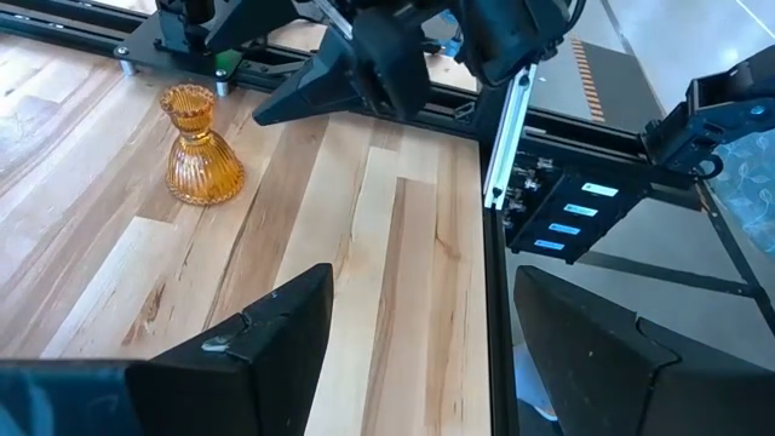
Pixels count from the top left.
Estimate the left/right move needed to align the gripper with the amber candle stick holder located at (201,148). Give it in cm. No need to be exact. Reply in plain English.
Measured sideways from the fingers, the position of the amber candle stick holder located at (201,148) is 17 cm left.

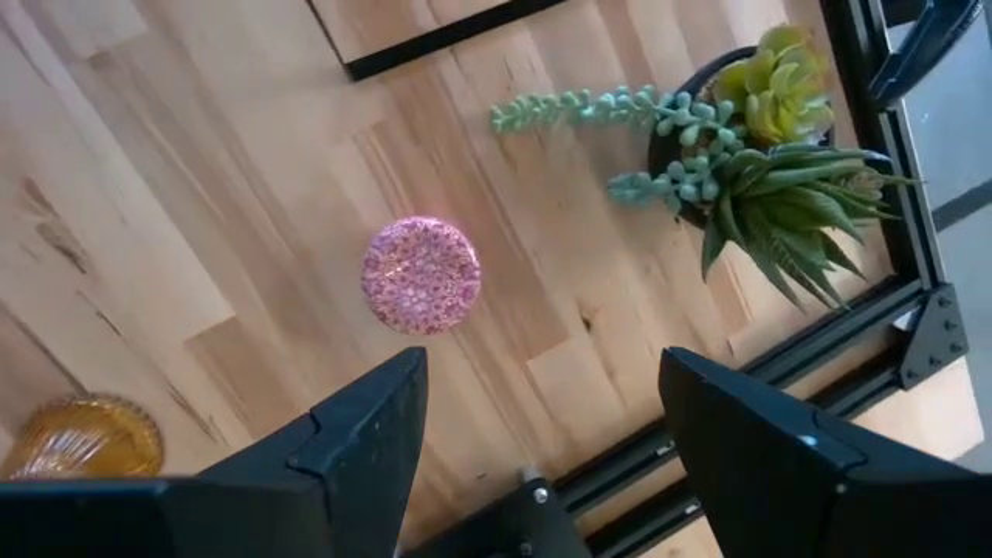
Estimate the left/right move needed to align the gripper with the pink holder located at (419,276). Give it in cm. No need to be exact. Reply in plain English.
Measured sideways from the fingers, the position of the pink holder located at (419,276) is 6 cm left.

